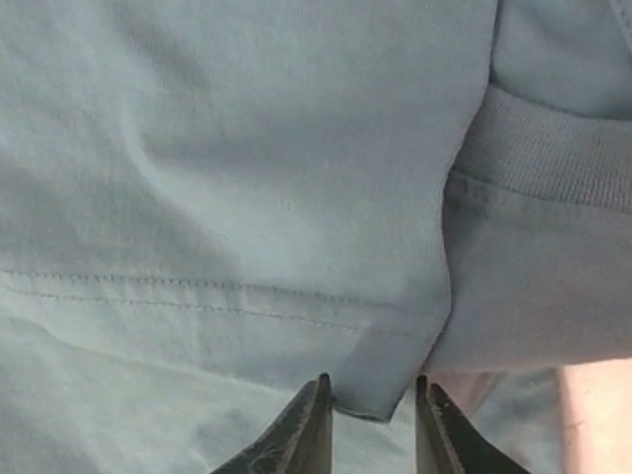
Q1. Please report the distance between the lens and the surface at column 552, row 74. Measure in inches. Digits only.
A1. 6.2

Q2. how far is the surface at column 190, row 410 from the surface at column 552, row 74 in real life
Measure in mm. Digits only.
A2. 154

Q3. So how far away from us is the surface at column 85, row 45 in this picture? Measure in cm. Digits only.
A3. 18.5

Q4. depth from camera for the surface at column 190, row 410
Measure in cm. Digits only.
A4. 23.3

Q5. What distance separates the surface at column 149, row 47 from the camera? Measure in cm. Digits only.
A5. 17.9

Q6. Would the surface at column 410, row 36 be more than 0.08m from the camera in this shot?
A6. yes

